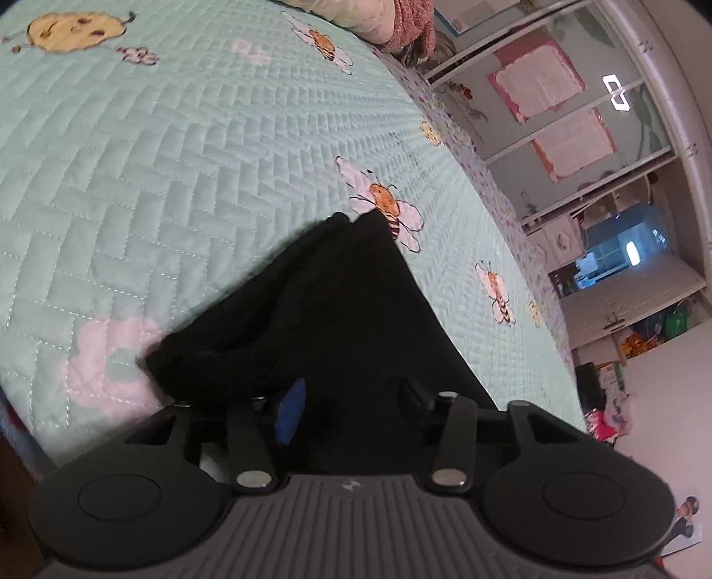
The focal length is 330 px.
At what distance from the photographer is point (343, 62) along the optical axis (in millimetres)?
490

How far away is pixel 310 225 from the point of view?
9.09 inches

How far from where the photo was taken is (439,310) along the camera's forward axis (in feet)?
1.13

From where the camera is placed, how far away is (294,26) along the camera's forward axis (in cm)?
40.4

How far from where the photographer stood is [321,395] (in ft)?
0.56

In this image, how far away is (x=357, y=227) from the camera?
261mm

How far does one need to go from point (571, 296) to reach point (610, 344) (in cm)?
95.3

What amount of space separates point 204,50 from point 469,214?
1.887 feet

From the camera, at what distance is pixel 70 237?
0.318ft

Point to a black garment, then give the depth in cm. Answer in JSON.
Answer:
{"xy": [337, 303], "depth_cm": 21.2}

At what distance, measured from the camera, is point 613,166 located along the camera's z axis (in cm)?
174.6

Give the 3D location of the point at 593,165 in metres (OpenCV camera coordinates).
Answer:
(1.813, -1.023, 1.819)

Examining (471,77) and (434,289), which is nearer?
(434,289)

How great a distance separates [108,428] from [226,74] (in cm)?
27.8

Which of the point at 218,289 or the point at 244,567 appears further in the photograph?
the point at 218,289

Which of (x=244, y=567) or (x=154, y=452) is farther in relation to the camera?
(x=154, y=452)

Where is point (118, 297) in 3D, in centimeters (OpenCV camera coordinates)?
(-9.4, -0.2, 10.9)

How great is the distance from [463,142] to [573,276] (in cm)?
284.4

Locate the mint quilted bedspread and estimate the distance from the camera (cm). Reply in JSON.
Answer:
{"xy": [177, 156], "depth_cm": 15.7}
